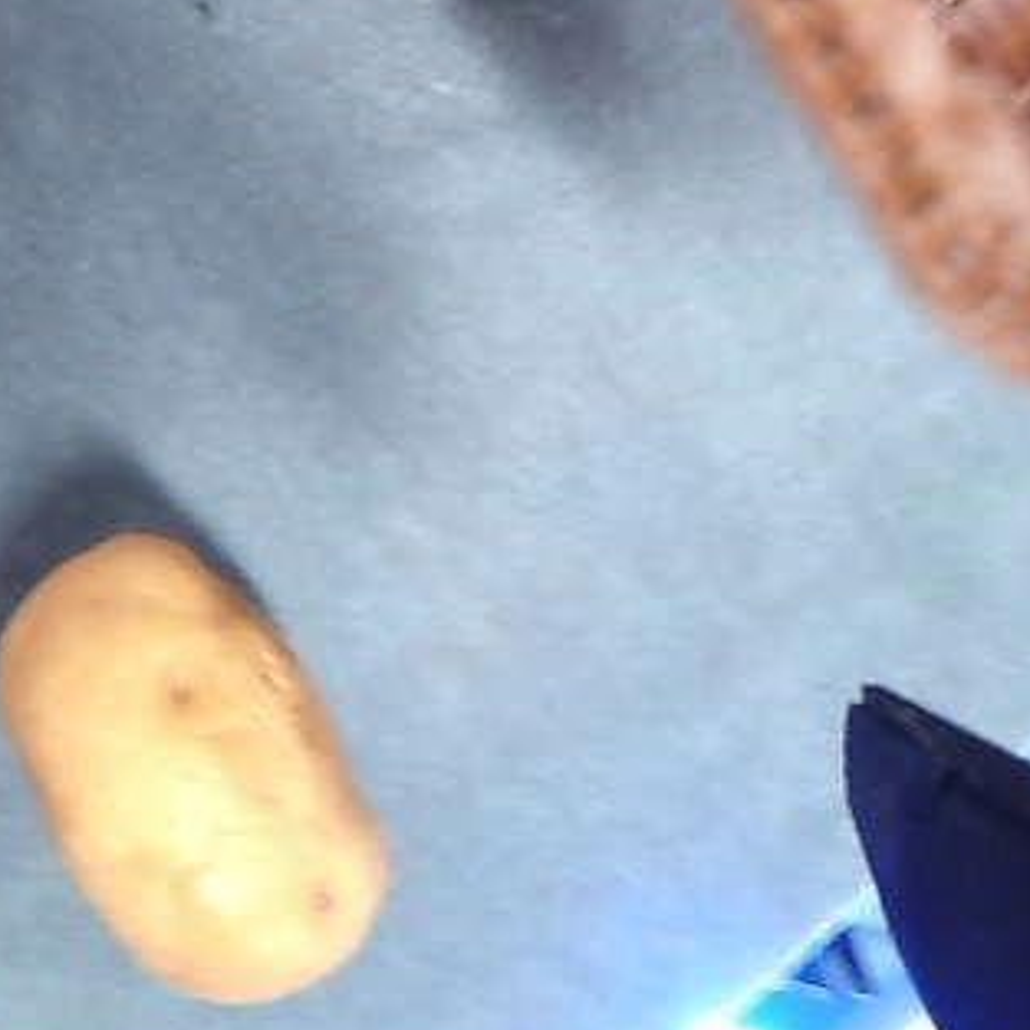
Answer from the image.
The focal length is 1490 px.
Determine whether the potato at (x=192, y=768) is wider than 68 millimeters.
No.
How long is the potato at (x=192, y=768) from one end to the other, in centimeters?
About 8.9 centimeters.
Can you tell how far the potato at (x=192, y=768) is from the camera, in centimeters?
Roughly 26.1 centimeters.
